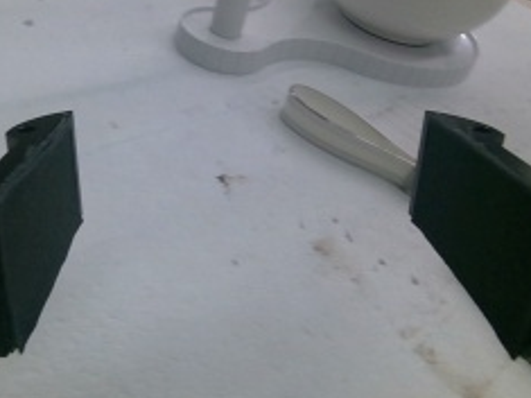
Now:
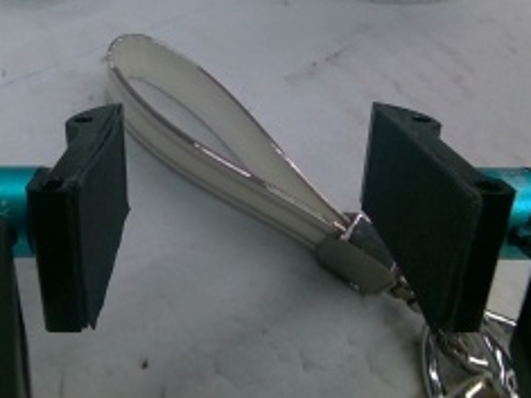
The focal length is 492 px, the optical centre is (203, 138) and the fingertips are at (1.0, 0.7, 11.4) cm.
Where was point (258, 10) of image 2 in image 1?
[343, 87]
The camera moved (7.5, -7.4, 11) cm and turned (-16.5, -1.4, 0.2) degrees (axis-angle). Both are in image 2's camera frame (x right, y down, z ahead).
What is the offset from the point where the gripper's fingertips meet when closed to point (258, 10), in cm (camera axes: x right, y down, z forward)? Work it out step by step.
Same point in image 1: (343, 87)
Lens distortion: small
With the camera's turn undone = (343, 87) rotated by (16.5, 1.4, -0.2) degrees = (367, -67)
Disparity in x = 367 - 258 = 109 px
Pixels from centre = 367 - 203 = 164 px
Depth = (focal length * move right - pixels from centre * move ahead) / disparity = (492 * 7.5 - 164 * 11) / 109 = (3690 - 1804) / 109 = 1886 / 109 = 17.3 cm
Right of the camera = (x - centre x) * depth / focal length = (258 - 203) * 17.3 / 492 = 1.9 cm
Down from the camera = (y - centre y) * depth / focal length = (10 - 138) * 17.3 / 492 = -4.5 cm
From the fingertips = (right, down, depth) - fingertips = (1.9, -4.5, 17.3) - (1.0, 0.7, 11.4) = (0.9, -5.2, 5.9) cm
Between the fingers? no
